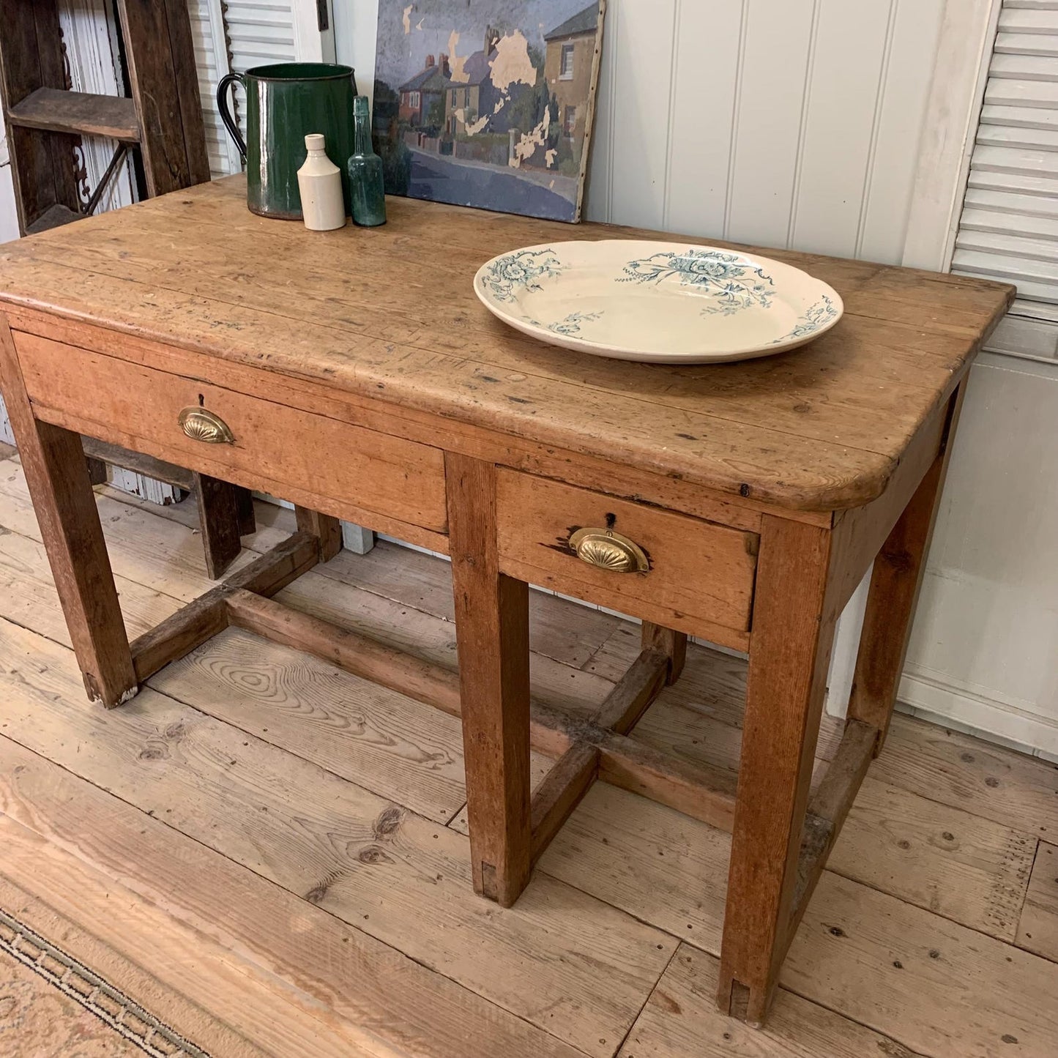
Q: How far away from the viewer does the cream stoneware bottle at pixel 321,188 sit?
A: 2.38 m
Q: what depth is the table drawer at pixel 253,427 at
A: 2.11 m
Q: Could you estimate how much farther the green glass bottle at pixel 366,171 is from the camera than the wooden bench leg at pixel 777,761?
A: 0.46 m
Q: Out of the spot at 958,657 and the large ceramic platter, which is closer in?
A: the large ceramic platter
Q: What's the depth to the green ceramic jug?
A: 2.41 m
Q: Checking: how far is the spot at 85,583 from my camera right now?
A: 2.55 m
